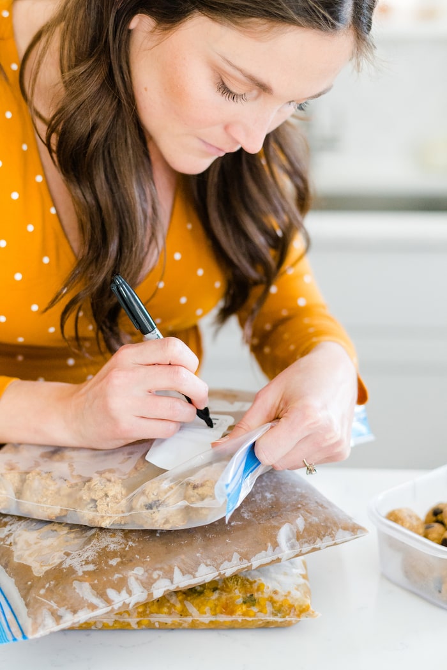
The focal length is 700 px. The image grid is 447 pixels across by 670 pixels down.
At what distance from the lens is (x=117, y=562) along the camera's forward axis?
0.62 metres

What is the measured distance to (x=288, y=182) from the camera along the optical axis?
3.48ft

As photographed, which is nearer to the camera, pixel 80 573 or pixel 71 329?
pixel 80 573

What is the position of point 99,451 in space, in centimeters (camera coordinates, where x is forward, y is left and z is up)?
(74, 13, -12)

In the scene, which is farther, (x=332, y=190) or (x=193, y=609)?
(x=332, y=190)

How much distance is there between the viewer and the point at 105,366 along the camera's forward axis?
742 millimetres

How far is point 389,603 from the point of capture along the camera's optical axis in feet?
2.27

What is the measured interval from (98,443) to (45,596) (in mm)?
179

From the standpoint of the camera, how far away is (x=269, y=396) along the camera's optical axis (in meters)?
0.76

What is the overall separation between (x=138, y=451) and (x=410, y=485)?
0.31m

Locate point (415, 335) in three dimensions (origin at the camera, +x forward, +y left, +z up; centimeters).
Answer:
(227, -62, 0)

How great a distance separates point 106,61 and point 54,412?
1.30ft

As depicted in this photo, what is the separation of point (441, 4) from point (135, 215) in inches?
73.9

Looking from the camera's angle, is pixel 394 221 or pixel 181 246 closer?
pixel 181 246

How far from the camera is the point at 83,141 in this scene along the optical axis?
2.71 feet

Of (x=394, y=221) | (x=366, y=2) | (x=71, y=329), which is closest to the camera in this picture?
(x=366, y=2)

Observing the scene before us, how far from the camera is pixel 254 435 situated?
69cm

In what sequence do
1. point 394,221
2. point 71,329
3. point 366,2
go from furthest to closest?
point 394,221
point 71,329
point 366,2

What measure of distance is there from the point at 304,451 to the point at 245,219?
40 centimetres

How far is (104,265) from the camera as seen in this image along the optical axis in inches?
34.0

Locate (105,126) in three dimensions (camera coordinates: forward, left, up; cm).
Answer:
(82, 14, 25)

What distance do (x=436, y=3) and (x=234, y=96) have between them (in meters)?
1.89

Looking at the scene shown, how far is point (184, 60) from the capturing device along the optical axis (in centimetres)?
71
